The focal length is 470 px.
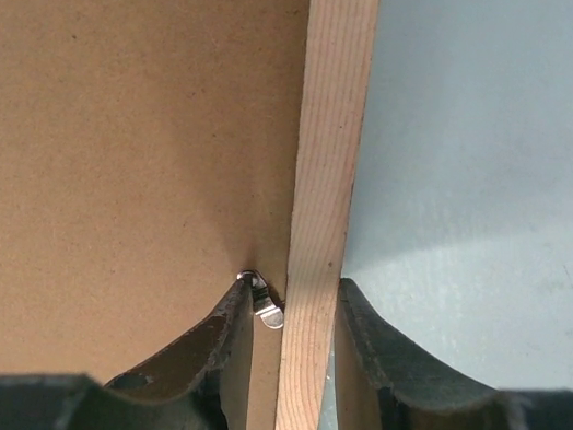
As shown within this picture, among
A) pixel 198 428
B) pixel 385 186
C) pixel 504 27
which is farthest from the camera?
pixel 385 186

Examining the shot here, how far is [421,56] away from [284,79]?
36 mm

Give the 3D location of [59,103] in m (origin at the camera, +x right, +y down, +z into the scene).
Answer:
(-0.066, -0.032, 0.139)

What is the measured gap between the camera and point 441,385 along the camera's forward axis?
7.0 cm

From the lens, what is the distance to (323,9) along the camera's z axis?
0.119 m

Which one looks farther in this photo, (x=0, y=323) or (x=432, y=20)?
(x=0, y=323)

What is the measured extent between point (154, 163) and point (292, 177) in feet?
0.137

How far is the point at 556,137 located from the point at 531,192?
1.7cm

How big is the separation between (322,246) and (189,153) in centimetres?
4.9

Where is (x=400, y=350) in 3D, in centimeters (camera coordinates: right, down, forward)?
(2.2, 2.6, 8.7)

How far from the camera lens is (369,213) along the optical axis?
0.477ft

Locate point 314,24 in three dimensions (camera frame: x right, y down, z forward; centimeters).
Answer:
(0.7, -4.8, 12.1)

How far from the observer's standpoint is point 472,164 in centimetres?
13.5

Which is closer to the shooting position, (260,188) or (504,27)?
(504,27)

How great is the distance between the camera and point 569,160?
13.1 centimetres

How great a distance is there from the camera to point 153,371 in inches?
3.02

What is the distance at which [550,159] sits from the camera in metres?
0.132

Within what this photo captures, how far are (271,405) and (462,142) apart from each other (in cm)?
11.6

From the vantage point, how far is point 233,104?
134mm

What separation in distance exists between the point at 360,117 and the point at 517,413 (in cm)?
10.6

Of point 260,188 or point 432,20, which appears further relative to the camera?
point 260,188

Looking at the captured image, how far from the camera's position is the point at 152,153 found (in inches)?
5.60

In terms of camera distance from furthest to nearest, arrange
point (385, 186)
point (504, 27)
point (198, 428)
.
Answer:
1. point (385, 186)
2. point (504, 27)
3. point (198, 428)
